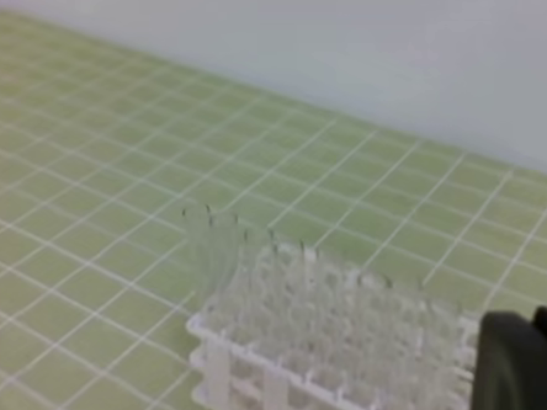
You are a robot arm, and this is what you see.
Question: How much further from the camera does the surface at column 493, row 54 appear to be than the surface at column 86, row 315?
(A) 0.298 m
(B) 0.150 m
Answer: B

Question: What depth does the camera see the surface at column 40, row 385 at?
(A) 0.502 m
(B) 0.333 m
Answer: A

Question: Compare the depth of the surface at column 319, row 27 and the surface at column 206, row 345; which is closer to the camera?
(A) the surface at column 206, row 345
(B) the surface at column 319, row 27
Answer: A

